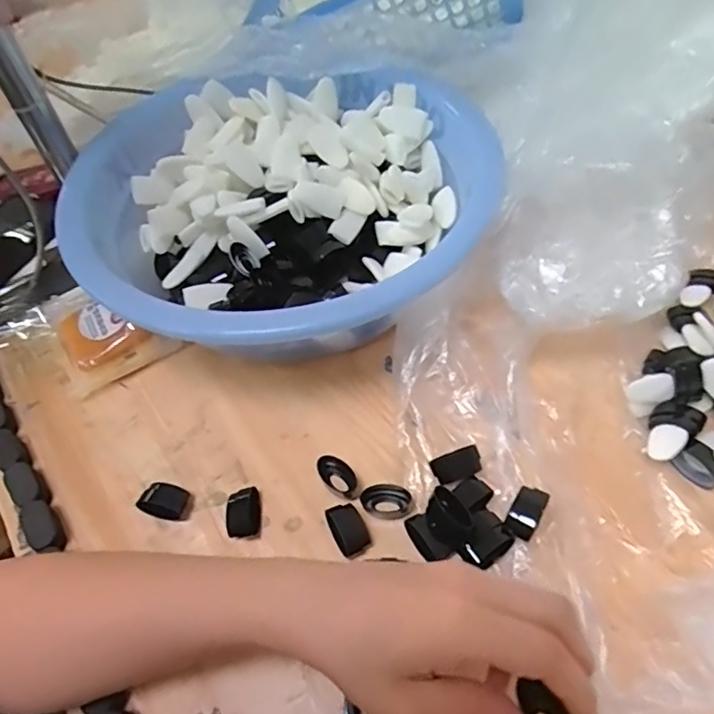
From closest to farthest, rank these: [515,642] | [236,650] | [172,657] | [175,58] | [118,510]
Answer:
[515,642]
[172,657]
[236,650]
[118,510]
[175,58]

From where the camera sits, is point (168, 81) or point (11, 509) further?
point (168, 81)

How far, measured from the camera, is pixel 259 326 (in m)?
0.338

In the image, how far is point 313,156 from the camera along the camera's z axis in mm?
516

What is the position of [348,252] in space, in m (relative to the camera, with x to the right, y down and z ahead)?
(-0.008, -0.093, 0.482)

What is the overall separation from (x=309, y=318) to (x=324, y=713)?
226 millimetres

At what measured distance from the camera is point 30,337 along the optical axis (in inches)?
19.67

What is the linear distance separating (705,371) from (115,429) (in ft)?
1.429

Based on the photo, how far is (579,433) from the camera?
0.384 meters

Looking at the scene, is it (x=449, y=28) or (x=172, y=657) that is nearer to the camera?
(x=172, y=657)

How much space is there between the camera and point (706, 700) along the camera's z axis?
0.893 ft

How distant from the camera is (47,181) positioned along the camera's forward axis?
59.0 cm

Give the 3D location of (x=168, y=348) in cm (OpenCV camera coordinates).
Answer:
(-16.0, -0.7, 46.0)

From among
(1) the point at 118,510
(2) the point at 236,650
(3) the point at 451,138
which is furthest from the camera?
(3) the point at 451,138

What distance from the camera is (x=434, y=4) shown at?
510mm

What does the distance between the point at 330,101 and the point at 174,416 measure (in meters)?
0.342

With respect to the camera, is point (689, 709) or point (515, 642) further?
point (689, 709)

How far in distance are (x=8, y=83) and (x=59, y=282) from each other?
168 mm

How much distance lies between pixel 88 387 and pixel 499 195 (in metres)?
0.358

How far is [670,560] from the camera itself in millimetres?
327

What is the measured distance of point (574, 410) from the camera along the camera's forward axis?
395 mm

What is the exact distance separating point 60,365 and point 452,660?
1.330 feet

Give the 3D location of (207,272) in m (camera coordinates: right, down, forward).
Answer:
(-0.137, -0.078, 0.500)
